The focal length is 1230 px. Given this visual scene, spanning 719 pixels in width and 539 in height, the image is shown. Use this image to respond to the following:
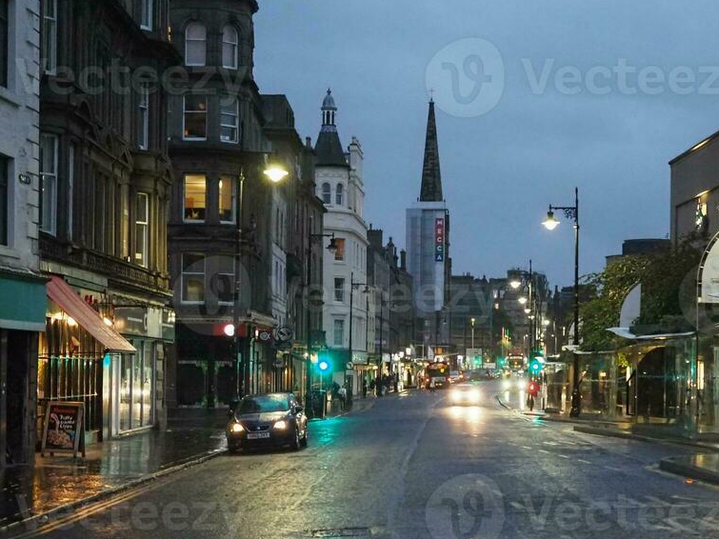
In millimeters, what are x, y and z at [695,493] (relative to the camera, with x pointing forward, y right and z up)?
(19926, 5556, -3708)

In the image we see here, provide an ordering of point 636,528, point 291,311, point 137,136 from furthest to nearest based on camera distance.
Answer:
1. point 291,311
2. point 137,136
3. point 636,528

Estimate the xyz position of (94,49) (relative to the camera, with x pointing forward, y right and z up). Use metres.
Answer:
(33.77, -7.01, 5.85)

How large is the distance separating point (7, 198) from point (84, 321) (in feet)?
14.9

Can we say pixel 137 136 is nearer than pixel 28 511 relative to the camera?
No

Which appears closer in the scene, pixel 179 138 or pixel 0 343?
pixel 0 343

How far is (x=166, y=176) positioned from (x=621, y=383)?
2125cm

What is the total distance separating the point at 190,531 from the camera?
50.6 feet

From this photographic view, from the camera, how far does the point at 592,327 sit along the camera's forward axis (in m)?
60.5

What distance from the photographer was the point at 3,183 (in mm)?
26254

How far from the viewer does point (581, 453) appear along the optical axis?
29.9 m

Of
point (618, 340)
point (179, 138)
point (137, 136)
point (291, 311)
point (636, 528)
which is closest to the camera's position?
point (636, 528)

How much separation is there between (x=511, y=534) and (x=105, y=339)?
17.9 m

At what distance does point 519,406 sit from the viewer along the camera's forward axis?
71952 millimetres

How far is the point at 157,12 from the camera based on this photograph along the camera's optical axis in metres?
41.3

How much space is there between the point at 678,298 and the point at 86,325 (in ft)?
83.4

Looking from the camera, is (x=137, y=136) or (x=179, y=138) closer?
(x=137, y=136)

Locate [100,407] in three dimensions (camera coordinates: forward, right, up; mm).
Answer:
(34595, -7140, -3820)

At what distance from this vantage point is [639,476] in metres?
23.2

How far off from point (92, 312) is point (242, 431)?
4.79 metres

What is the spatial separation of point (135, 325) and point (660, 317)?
20.8 m

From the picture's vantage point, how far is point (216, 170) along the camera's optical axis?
5806 centimetres

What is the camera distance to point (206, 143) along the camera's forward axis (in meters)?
57.9
